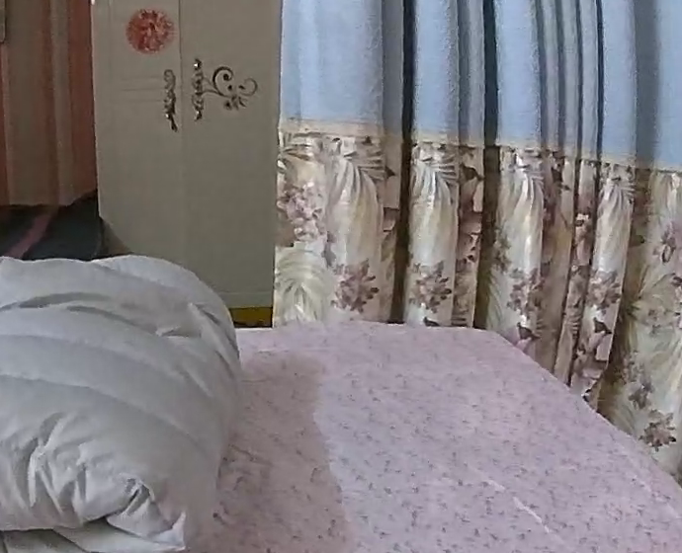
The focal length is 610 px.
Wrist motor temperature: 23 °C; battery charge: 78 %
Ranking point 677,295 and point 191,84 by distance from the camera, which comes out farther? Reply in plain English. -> From the camera's viewpoint, the farther of point 677,295 and point 191,84 is point 191,84.
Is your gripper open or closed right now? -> I can't tell, because no part of my gripper is visible in this view.
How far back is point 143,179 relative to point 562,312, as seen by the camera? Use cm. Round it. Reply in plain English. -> From the viewpoint, point 143,179 is farther than point 562,312 by approximately 186cm.
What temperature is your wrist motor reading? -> 23 °C
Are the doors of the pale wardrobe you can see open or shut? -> They are shut.
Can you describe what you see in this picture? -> I see a bedroom with a bulky white quilt on a bed with a pink patterned sheet, a pale wardrobe with ornate handles, and a long blue and floral curtain.
